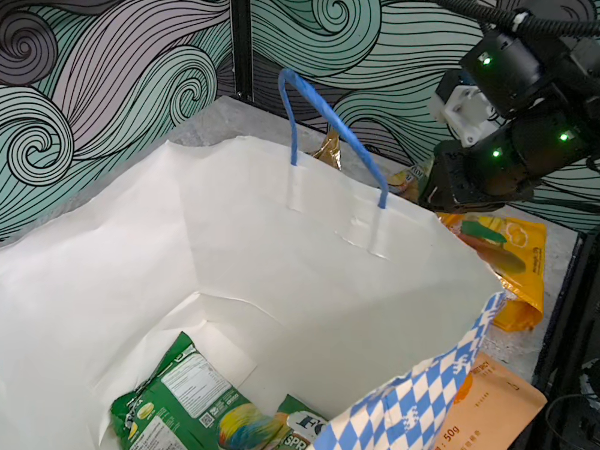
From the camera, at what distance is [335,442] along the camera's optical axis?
16.8cm

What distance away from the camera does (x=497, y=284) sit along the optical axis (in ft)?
0.77

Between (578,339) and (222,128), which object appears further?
(222,128)

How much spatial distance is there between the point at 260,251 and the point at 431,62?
1.657 ft

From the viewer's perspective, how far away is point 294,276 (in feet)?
1.27

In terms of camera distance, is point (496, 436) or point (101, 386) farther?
point (496, 436)

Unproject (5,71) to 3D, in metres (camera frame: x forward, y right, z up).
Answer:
(0.537, -0.422, 0.204)

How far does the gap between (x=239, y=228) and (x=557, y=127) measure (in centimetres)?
27.1

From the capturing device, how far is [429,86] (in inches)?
29.58

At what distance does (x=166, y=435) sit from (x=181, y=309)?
0.390 feet

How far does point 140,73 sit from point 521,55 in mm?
621

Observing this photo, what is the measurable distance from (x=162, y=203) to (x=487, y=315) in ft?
0.80

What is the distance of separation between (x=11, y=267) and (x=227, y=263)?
0.21 metres

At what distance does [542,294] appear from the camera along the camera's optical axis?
50.9cm

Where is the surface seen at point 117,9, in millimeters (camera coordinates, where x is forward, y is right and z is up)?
(649, -303, 329)

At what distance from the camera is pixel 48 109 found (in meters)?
0.61

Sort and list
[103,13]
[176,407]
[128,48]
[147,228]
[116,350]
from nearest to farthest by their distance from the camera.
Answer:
[147,228] < [116,350] < [176,407] < [103,13] < [128,48]

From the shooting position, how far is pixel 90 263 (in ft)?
0.94

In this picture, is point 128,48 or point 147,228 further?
point 128,48

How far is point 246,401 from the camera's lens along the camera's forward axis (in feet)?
1.40

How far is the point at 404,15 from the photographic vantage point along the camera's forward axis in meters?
0.71

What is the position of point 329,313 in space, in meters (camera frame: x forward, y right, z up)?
(0.386, 0.025, -0.080)

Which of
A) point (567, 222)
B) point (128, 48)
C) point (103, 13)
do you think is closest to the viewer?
point (103, 13)
